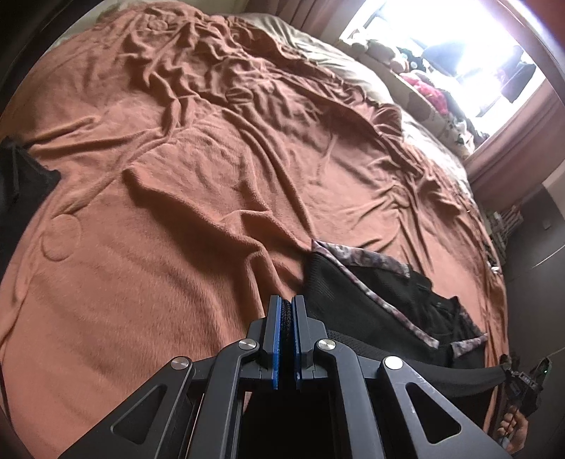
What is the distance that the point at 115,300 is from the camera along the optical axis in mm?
129

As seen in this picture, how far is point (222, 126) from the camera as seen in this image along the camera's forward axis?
0.285 m

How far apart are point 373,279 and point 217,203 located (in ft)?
0.656

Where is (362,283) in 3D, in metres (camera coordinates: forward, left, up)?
(0.228, -0.088, -0.043)

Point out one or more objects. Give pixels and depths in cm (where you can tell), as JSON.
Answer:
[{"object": "rust-coloured blanket", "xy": [177, 230], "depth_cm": 17.9}, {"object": "small black garment", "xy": [396, 300], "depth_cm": 24.5}, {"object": "window sill", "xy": [424, 85]}]

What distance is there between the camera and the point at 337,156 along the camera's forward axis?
14.45 inches

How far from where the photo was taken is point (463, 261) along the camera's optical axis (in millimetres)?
430

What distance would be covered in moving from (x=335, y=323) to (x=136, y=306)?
0.573 ft

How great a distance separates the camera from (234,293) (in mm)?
176

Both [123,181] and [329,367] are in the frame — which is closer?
[329,367]

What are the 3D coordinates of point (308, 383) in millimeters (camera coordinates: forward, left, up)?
(64, -9, -48)

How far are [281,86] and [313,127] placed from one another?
5.50 inches

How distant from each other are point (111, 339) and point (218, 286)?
0.103m

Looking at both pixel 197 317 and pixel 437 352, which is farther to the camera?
pixel 437 352

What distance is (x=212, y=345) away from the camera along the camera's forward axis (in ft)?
0.485

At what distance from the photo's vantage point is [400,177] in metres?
0.427

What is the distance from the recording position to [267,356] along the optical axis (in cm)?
7.2

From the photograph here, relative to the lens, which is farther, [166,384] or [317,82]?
[317,82]
